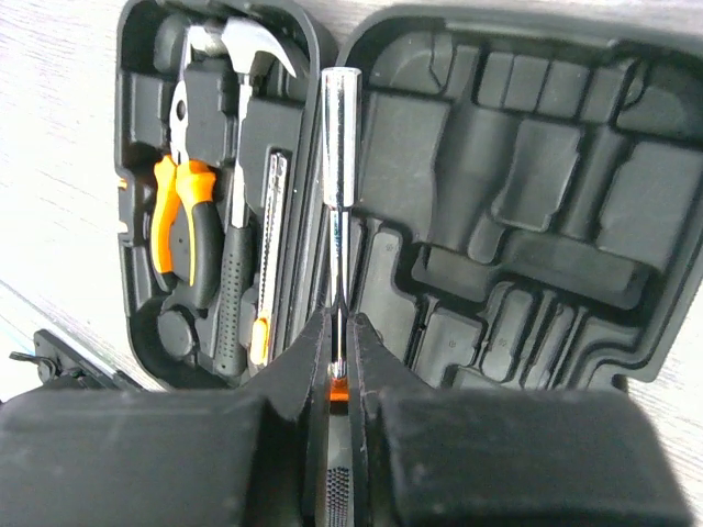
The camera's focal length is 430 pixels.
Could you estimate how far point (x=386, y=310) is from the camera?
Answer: 0.203 meters.
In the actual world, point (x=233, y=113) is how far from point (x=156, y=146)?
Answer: 0.063 meters.
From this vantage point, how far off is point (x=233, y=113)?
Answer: 0.225 meters.
